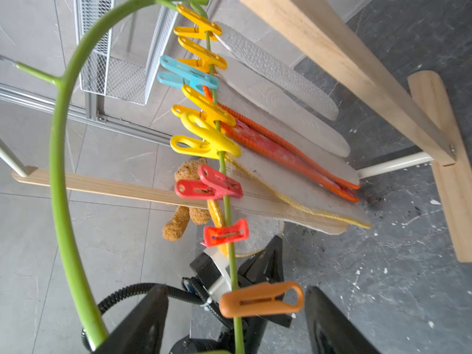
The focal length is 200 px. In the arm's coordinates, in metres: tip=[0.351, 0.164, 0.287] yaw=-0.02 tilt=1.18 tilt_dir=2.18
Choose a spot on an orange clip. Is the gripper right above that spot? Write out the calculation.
Orange clip: at (262, 302)
Going straight down, the gripper lands at: (426, 279)
Offset right in the image ≈ -0.032 m
Offset up in the image ≈ -0.009 m
Image right, in the arm's axes = (cos(yaw), sin(yaw)) = (cos(-0.02), sin(-0.02)) = (1.000, -0.020)
Image up, in the arm's axes = (-sin(yaw), cos(yaw)) = (0.020, 1.000)
Move = offset right × image right + offset up × image up = -0.032 × (1.000, -0.020) + (-0.009) × (0.020, 1.000) = (-0.032, -0.008) m
New position = tip + move = (0.351, 0.164) + (-0.032, -0.008) = (0.319, 0.156) m
Length of the move = √((-0.032)² + (-0.008)²) = 0.033 m
Lined up (within 0.02 m)? 0.033 ≥ 0.02, so no
